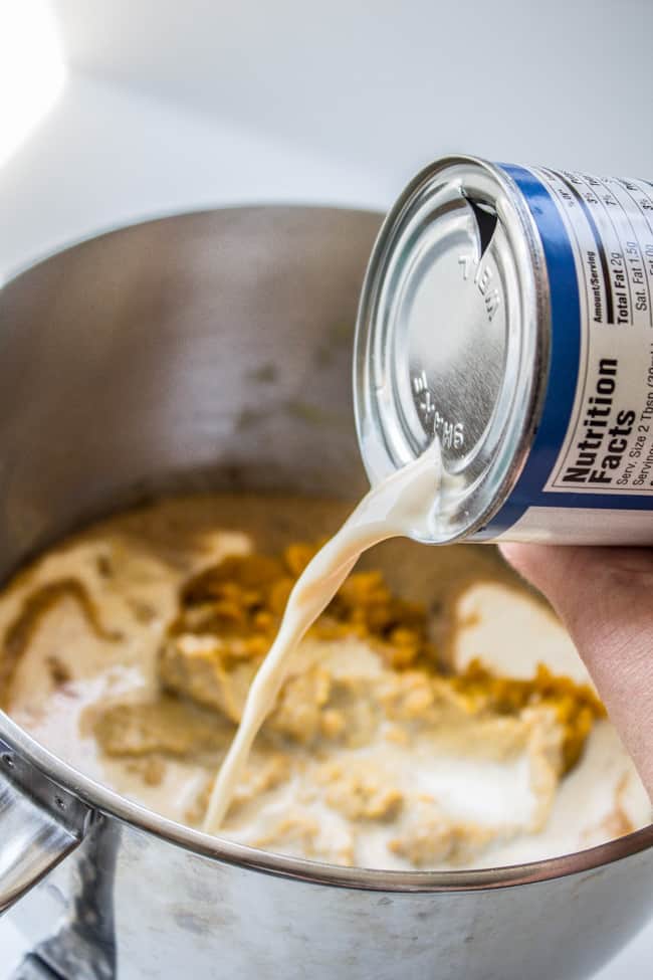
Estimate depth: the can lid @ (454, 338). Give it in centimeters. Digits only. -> 33.4
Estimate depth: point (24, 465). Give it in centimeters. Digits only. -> 47.7
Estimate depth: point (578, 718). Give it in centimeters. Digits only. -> 46.7
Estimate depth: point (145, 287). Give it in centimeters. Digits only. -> 48.4
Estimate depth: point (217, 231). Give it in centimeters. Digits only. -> 48.1
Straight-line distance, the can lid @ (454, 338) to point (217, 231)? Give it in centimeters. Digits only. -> 16.2
